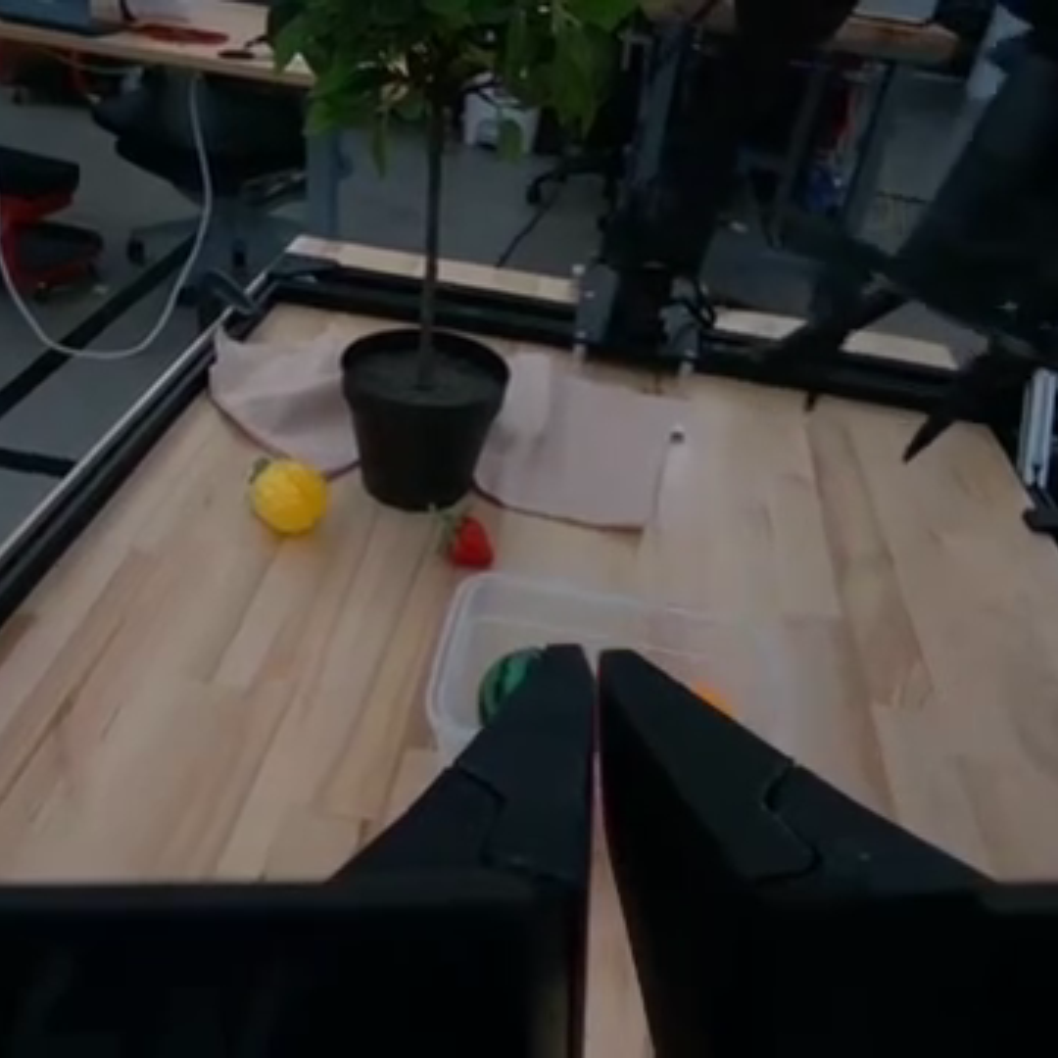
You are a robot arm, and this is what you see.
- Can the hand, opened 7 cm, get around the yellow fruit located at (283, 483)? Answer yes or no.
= Yes
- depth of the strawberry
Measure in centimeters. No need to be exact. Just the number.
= 65
